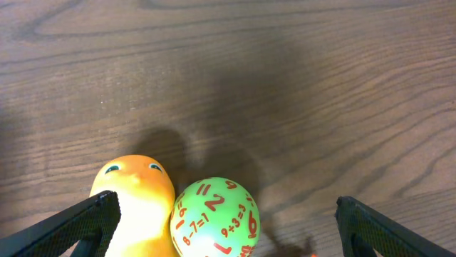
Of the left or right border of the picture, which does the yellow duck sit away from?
right
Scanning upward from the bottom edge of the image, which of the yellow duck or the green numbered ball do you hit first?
the green numbered ball
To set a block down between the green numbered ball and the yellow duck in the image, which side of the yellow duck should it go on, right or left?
right
